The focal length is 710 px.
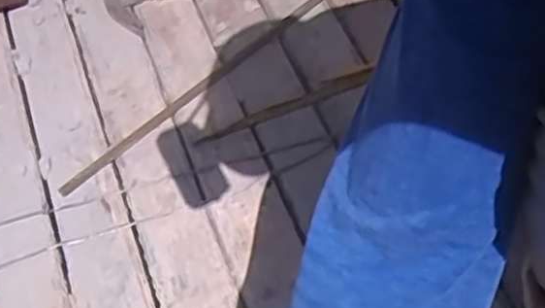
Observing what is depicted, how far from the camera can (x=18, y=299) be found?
71.4 centimetres

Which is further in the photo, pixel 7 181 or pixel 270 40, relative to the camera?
pixel 270 40

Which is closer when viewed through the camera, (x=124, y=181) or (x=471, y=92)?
(x=471, y=92)

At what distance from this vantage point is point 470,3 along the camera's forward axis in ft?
0.93

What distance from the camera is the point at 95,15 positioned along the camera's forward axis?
3.066 feet

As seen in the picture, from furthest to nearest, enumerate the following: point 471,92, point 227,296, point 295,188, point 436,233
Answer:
1. point 295,188
2. point 227,296
3. point 436,233
4. point 471,92

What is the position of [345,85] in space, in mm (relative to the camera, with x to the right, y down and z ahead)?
(87, -82, 853)

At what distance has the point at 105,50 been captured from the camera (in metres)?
0.90

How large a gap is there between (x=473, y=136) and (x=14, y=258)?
22.51 inches

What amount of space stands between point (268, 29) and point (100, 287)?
391 mm

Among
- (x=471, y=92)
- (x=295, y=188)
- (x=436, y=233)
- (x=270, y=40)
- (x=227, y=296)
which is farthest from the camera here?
(x=270, y=40)

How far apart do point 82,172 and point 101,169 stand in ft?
0.07

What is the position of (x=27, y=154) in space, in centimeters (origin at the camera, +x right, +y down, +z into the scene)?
(-28.7, 0.1, 81.0)

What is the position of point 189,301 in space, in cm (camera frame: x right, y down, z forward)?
(-8.4, 14.8, 70.7)

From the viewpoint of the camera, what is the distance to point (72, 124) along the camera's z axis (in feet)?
2.72

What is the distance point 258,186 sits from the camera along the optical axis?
78.1cm

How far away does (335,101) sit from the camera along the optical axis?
83.9 cm

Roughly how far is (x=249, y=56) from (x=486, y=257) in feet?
1.86

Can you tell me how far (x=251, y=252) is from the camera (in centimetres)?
73.3

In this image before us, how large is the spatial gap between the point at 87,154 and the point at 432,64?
1.911 ft

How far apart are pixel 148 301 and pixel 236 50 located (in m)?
0.34

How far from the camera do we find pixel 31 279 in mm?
725
